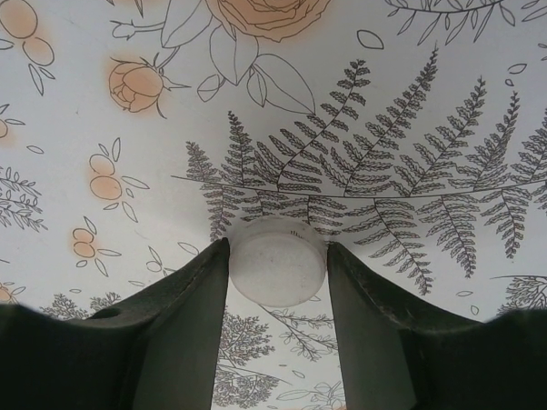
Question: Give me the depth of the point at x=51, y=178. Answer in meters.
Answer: Approximately 0.142m.

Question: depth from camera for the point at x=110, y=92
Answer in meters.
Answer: I'd estimate 0.122m.

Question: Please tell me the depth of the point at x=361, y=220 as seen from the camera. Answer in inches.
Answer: Looks like 5.5in.

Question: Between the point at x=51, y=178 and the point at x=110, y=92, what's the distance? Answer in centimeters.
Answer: The distance is about 4.7cm.

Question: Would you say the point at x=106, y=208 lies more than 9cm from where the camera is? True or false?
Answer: true

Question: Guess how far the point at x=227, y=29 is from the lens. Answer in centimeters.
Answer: 10.9cm, roughly.

